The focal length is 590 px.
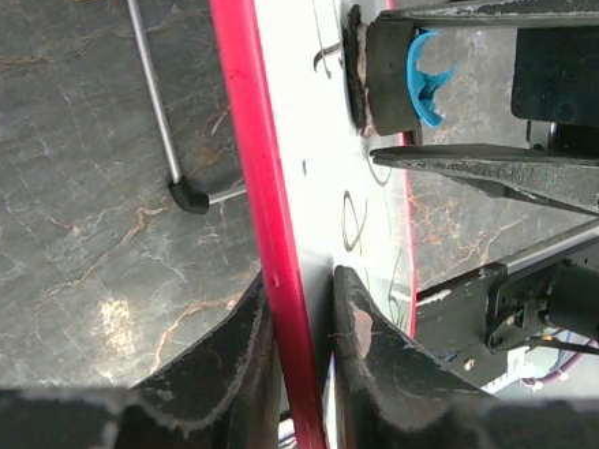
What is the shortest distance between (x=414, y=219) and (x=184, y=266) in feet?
0.606

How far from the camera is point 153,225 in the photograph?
0.315 m

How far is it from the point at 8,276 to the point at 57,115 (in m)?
0.078

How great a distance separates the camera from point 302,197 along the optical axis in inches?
4.64

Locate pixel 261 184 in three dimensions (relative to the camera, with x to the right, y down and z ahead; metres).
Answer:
(-0.007, -0.007, 0.106)

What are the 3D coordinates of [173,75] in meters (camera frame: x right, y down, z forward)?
(-0.064, -0.076, 0.301)

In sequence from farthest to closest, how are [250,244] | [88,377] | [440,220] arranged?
1. [440,220]
2. [250,244]
3. [88,377]

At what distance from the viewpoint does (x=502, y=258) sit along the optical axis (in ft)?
1.719

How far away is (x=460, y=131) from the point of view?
1.462 feet

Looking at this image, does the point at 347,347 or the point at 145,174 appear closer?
the point at 347,347

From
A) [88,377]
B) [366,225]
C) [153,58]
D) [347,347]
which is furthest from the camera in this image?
[88,377]

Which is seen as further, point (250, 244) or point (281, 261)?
point (250, 244)

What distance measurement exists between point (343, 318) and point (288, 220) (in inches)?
0.81

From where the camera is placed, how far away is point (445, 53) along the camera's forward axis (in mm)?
415

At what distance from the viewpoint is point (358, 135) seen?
191mm

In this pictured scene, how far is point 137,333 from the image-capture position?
0.325m

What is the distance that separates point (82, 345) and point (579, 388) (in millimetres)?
566

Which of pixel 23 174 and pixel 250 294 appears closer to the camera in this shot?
pixel 250 294

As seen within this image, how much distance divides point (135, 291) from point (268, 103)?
0.239m

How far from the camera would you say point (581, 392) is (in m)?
0.666

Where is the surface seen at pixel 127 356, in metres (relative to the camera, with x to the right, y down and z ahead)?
(-0.093, 0.072, 0.325)

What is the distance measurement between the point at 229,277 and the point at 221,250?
0.019 metres

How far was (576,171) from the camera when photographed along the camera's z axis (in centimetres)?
19.3
